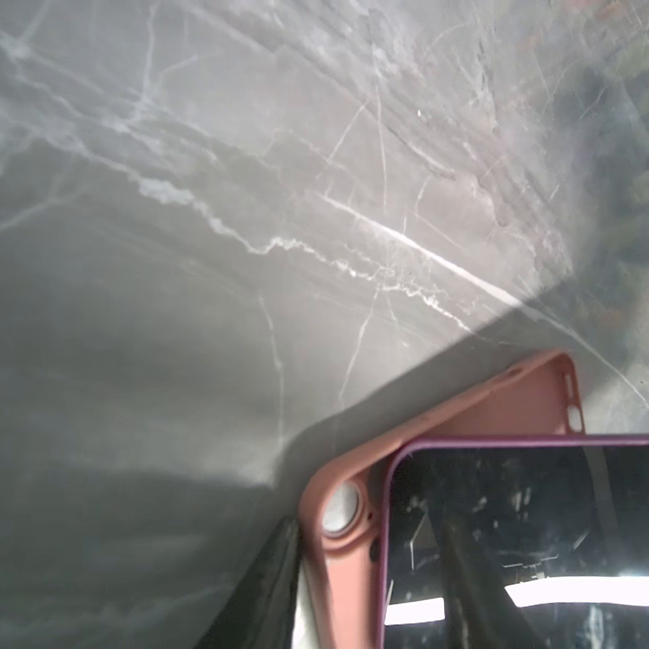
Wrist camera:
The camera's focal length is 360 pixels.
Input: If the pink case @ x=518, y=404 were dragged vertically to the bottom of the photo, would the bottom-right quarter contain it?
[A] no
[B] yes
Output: B
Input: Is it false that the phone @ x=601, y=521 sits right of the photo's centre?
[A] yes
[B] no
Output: B
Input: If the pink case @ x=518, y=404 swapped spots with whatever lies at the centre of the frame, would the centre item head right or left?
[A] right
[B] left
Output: A
